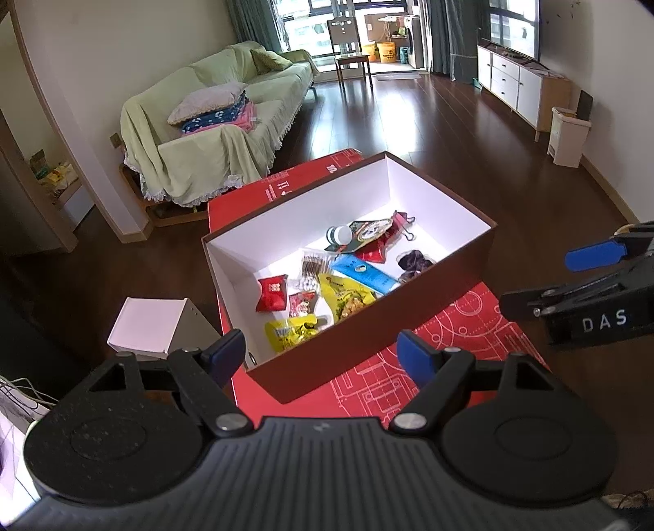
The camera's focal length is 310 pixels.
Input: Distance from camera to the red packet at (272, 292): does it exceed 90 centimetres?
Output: no
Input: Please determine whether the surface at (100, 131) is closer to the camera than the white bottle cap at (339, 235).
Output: no
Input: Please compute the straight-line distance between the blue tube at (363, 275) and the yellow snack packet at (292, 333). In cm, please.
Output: 14 centimetres or so.
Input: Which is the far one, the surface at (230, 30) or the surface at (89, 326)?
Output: The surface at (230, 30) is the farther one.
